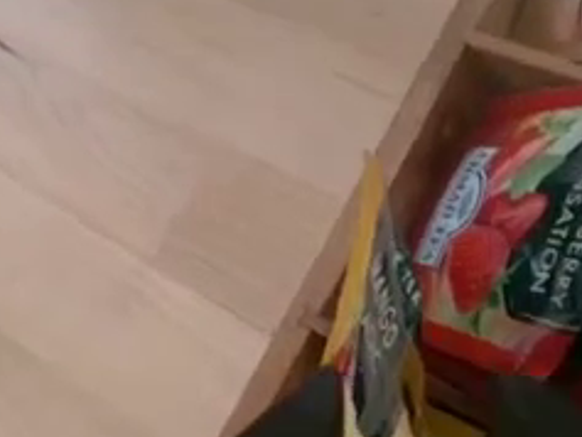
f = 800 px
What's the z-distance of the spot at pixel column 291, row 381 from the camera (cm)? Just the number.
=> 18.2
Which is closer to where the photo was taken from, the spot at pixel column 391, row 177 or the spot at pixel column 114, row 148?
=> spot at pixel column 391, row 177
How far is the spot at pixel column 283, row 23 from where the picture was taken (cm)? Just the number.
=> 27.8
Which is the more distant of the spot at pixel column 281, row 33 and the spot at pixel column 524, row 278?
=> spot at pixel column 281, row 33
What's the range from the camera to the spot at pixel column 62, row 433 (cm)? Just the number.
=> 26.0
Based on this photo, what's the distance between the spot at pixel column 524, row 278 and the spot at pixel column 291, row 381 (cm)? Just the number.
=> 6.0
